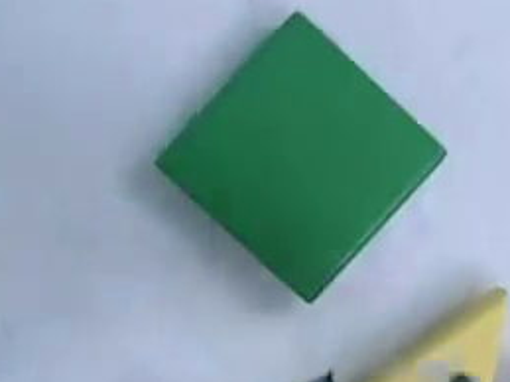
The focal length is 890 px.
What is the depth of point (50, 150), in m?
0.149
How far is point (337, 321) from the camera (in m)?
0.156
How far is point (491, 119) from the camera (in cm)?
15.5
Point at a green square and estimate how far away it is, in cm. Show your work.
Location: (304, 152)
Opposite edges: (223, 84), (378, 229)
Span in the image = sqrt((378 - 223)^2 + (229 - 84)^2) = 212 px
Real span: about 3.5 cm
Distance = focal length * real span / span in the image = 890 * 3.5 / 212 = 14.7 cm
